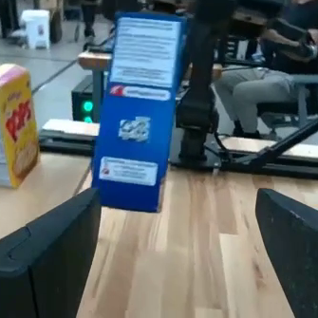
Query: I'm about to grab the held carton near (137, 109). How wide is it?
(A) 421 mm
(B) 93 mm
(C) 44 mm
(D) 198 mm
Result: (C) 44 mm
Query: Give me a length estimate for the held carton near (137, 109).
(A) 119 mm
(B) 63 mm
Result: (A) 119 mm
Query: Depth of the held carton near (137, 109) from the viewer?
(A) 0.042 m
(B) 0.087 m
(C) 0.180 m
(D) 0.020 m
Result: (C) 0.180 m
